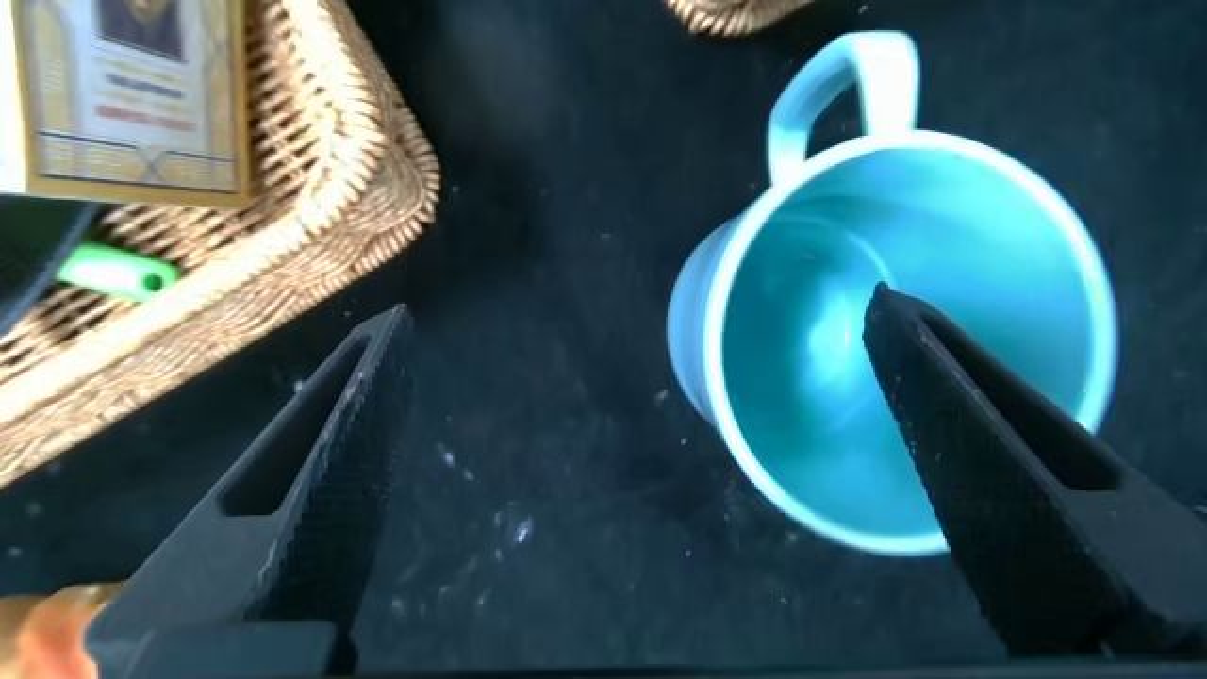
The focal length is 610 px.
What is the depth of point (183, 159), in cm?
17.1
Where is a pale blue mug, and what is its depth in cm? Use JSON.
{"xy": [802, 359], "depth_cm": 20.3}
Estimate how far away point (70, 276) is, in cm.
18.7
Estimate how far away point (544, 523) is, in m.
0.213
